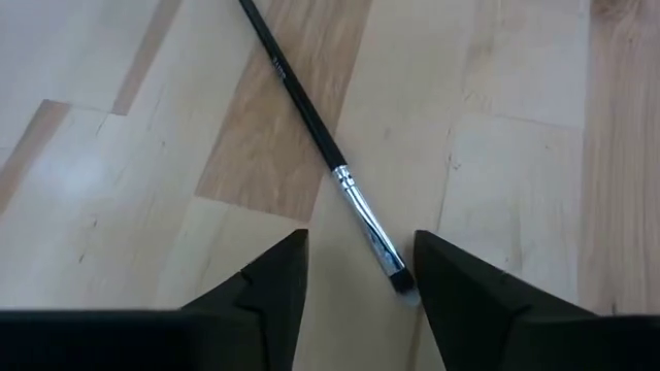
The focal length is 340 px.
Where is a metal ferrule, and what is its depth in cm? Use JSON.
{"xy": [388, 257], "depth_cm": 11.0}
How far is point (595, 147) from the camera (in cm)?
11.4
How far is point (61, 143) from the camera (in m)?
0.14
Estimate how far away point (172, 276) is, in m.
0.12
